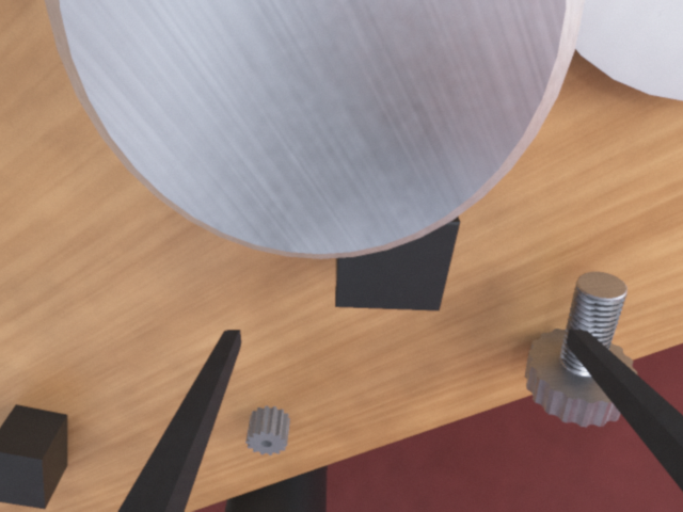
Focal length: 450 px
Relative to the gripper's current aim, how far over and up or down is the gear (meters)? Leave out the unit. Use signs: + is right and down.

[-0.063, +0.127]

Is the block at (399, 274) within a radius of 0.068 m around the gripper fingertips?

yep

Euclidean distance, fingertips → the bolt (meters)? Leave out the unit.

0.127

